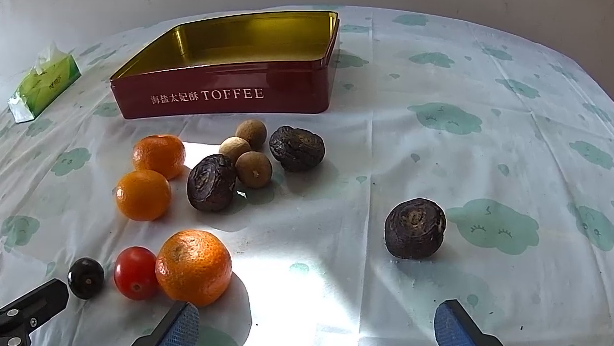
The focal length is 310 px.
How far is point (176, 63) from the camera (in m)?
0.37
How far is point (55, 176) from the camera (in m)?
0.24
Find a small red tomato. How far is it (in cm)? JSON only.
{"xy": [133, 276], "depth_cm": 14.5}
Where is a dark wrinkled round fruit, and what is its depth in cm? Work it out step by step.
Position in the image: (416, 223)
Opposite edges: (385, 228), (445, 228)
Size in pixels = 445 - 385 = 60 px
Physical size: about 3.4 cm
Depth = focal length * physical size / size in pixels = 310 * 3.4 / 60 = 17.6 cm
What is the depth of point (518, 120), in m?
0.26
